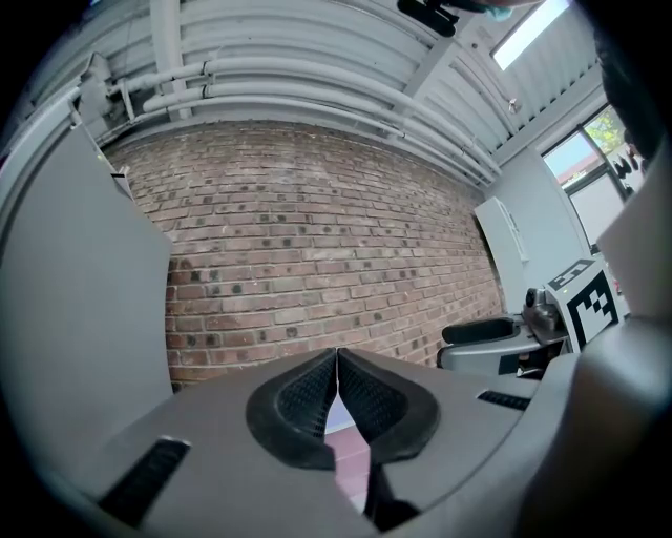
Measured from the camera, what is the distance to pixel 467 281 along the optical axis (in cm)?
96.6

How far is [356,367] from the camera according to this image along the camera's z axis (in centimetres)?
8.1

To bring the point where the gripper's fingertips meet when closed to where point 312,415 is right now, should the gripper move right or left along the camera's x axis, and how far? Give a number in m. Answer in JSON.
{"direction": "left", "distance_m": 0.021}

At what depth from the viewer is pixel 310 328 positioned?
1.853ft

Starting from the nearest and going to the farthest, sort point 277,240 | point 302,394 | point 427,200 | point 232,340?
point 302,394, point 232,340, point 277,240, point 427,200

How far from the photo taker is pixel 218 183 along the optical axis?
2.011ft

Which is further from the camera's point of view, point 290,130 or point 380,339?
point 290,130

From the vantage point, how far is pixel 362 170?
0.939 m

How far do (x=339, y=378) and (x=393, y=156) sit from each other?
1584mm

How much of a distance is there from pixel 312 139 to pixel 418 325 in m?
1.327

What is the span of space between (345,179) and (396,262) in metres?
0.562

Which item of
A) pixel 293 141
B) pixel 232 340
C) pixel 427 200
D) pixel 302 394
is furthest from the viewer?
pixel 427 200

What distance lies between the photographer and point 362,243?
75.1cm

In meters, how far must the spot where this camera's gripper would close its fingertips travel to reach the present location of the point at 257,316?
0.510

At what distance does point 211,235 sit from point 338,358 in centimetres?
69.9

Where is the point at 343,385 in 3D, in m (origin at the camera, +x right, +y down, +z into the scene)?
(0.006, 0.077, 0.092)

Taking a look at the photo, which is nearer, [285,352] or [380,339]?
[285,352]

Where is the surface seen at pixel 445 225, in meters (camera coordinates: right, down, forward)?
(0.861, -0.345, 1.066)

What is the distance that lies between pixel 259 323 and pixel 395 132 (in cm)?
168.1

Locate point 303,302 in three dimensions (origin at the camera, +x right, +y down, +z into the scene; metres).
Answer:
(-0.118, 0.123, 0.586)

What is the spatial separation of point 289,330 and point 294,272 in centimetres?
21.9

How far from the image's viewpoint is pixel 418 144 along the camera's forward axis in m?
1.193

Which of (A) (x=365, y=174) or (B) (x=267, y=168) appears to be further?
(A) (x=365, y=174)

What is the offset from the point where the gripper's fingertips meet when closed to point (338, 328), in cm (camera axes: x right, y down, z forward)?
(0.6, 17.6, 48.7)

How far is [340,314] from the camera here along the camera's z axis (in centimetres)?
61.6

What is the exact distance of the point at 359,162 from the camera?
96.4 centimetres

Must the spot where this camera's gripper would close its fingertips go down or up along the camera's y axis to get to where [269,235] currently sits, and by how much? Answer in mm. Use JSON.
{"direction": "up", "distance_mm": 193}
